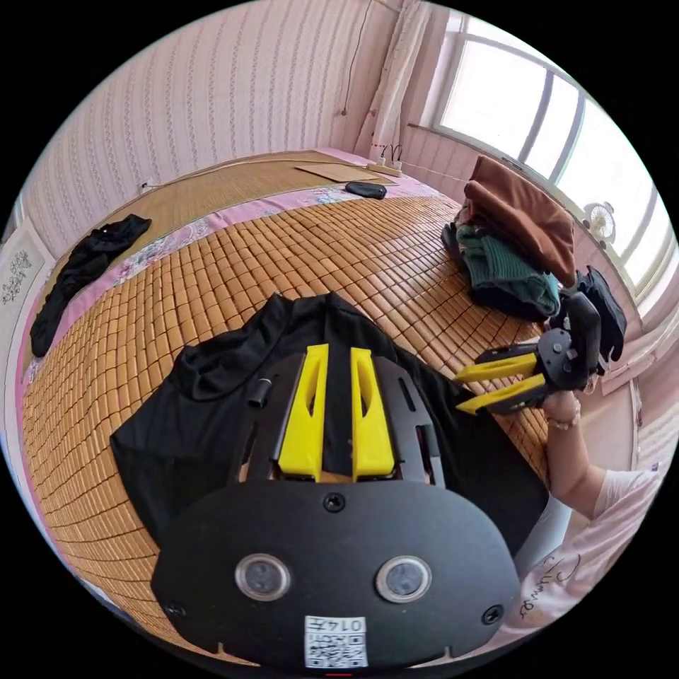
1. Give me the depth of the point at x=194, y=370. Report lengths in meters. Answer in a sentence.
In this image, the depth of the point at x=194, y=370 is roughly 0.236 m.
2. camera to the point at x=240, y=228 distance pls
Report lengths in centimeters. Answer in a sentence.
The depth of the point at x=240, y=228 is 43.2 cm.
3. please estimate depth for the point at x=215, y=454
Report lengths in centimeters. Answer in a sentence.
From the viewpoint of this photo, the point at x=215, y=454 is 19.8 cm away.
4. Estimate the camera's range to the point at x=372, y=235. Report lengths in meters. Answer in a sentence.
In camera coordinates, the point at x=372, y=235 has a depth of 0.479 m.
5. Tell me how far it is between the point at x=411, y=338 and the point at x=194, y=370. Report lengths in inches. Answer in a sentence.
A straight line from the point at x=411, y=338 to the point at x=194, y=370 would be 13.6 in long.
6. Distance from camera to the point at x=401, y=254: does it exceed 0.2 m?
yes
